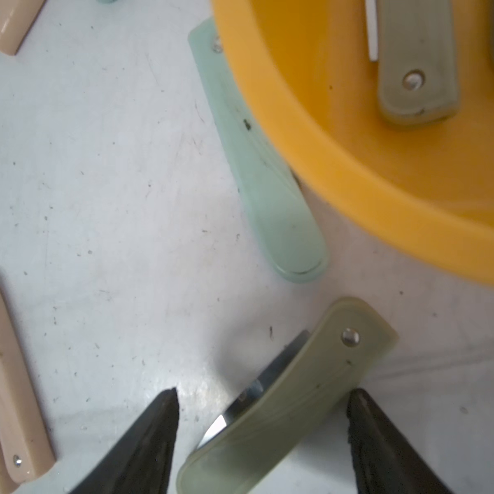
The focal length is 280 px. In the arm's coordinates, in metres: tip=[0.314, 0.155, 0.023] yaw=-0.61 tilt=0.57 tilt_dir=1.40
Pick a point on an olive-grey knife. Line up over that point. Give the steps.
Olive-grey knife: pixel (289, 397)
Where the gripper would land: (265, 404)
Gap right in the image ≈ 0.009 m
Gap up in the image ≈ 0.005 m
Image right, in the arm's axes = (cos(yaw), sin(yaw)) = (cos(-0.61), sin(-0.61)) = (0.820, -0.573)
Image up, in the arm's axes = (-sin(yaw), cos(yaw)) = (0.573, 0.820)
Move = gap right · image right + gap up · image up = 0.009 · (0.820, -0.573) + 0.005 · (0.573, 0.820) = (0.010, -0.001) m
Goal = tip + move = (0.314, 0.155) + (0.010, -0.001) = (0.324, 0.154) m
Length of the move = √(0.010² + (-0.001)²) = 0.010 m
Lined up before the move (within 0.02 m)? 0.010 < 0.02, so yes
